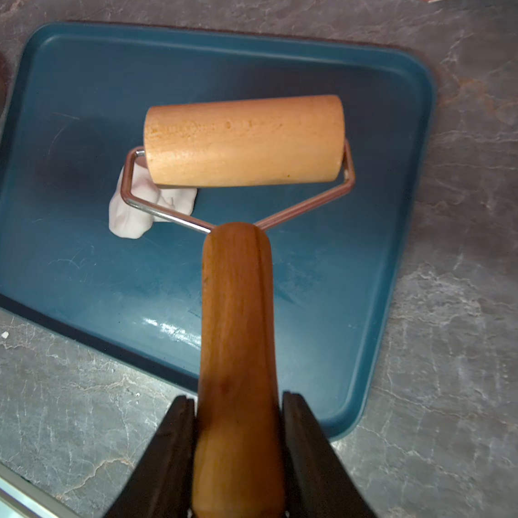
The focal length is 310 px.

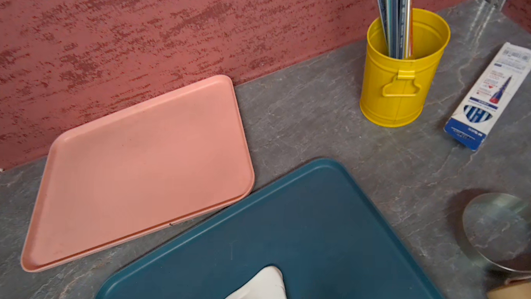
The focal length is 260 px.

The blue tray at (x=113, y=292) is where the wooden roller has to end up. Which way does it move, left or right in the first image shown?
left
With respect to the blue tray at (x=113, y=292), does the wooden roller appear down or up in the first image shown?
up
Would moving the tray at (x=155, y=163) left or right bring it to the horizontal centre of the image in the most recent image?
right
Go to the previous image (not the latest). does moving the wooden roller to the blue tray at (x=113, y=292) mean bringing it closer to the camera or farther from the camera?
farther
